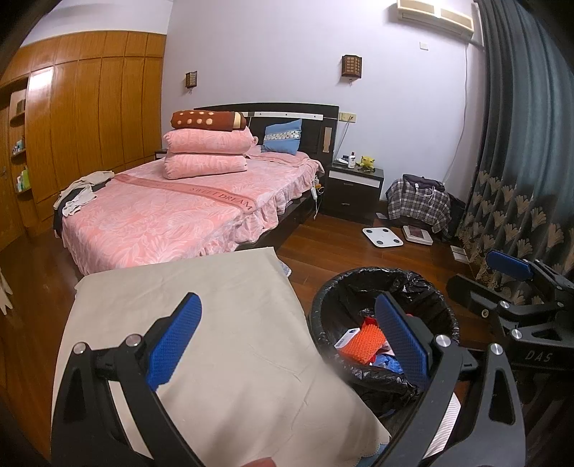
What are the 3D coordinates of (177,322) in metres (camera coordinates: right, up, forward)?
(-0.052, -0.040, 0.087)

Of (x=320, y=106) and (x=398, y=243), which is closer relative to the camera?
(x=398, y=243)

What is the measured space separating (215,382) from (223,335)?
0.327 ft

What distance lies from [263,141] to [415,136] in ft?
5.259

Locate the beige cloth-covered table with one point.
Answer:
[203, 325]

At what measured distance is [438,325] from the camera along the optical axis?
1.314 ft

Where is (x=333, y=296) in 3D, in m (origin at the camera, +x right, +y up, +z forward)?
(0.100, -0.138, 0.485)

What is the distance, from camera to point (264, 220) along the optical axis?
1.232 m

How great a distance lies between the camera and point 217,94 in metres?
2.321

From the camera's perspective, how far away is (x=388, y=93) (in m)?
1.657

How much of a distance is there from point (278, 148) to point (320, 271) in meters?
1.251

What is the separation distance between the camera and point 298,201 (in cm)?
164.8

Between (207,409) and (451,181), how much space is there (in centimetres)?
242.8

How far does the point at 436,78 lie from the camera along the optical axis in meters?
1.369

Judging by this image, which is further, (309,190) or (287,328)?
(309,190)

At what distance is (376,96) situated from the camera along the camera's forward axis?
1.716 m

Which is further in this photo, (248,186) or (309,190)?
(309,190)

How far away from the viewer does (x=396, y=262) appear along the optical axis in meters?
1.468
